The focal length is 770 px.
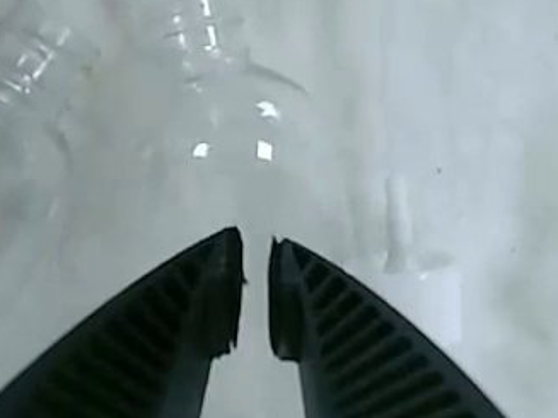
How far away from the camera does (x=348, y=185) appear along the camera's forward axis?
6.58 inches

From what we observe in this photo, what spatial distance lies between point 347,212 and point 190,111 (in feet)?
0.132

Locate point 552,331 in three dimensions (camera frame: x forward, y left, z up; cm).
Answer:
(18.2, -6.3, -2.8)

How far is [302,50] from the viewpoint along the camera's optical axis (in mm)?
162

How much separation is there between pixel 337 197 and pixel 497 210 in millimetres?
37

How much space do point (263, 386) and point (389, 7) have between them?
0.088 meters

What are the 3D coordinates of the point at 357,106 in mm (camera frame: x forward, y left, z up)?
(166, -17, 22)

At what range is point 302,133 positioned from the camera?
0.164m

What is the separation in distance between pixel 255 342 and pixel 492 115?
0.240ft

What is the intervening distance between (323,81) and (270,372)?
6.6 centimetres

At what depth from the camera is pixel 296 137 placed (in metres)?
0.163

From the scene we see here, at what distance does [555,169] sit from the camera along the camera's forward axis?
0.574ft

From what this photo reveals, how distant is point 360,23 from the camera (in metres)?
0.164

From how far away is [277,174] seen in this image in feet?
0.538

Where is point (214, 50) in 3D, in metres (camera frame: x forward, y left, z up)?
(0.161, 0.014, 0.033)

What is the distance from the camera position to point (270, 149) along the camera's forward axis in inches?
6.41

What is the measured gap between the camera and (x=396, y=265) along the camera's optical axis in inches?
6.69

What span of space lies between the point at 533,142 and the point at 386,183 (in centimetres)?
3.5
